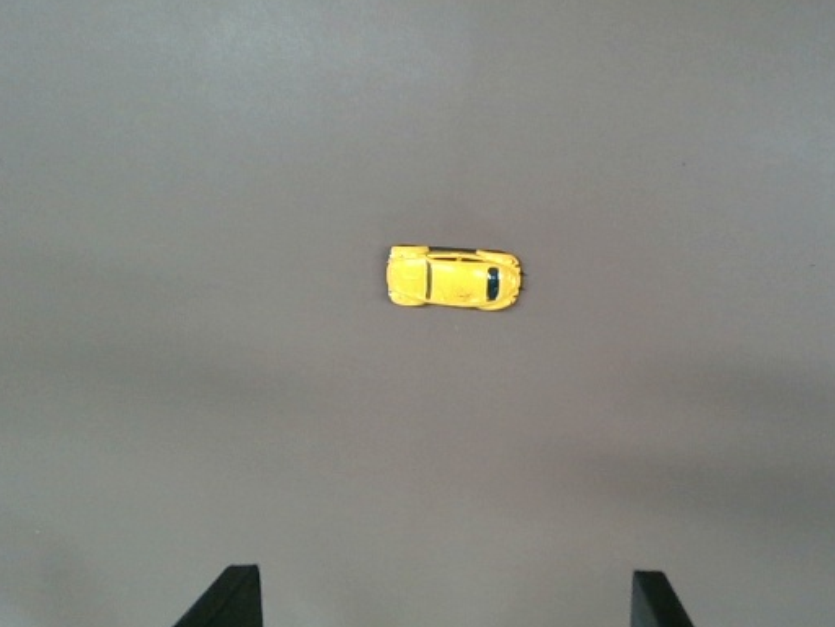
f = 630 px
**Question:** How far is the car @ (454, 278) from my fingertips?
**Answer:** 341 millimeters.

